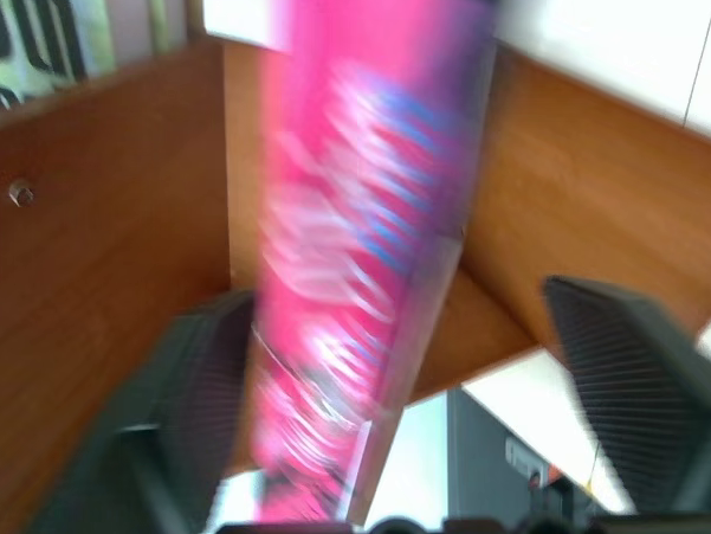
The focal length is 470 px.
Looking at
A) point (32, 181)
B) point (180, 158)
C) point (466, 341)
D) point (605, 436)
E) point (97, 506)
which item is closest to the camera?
point (97, 506)

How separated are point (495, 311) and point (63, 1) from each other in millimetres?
292

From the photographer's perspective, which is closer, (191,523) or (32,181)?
(191,523)

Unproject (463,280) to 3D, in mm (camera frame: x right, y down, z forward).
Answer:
(81, 10, 350)

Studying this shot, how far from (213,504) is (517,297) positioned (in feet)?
0.88

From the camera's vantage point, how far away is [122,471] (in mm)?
65

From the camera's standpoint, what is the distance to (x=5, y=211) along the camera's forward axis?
139 mm

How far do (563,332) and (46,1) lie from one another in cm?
19.9

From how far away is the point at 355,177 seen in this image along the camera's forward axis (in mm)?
84

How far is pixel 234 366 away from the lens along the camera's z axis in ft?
0.30

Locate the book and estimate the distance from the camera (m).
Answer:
(357, 252), 0.090 m

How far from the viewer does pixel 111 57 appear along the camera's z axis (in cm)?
17.3

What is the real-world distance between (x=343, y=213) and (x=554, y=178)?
0.22 metres

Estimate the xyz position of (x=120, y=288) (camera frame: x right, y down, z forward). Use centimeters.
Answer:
(-10.5, 1.0, 20.7)

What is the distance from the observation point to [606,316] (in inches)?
3.31

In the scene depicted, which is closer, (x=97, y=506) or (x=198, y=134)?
(x=97, y=506)

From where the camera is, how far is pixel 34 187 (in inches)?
5.78

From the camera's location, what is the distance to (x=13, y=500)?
18.2 centimetres
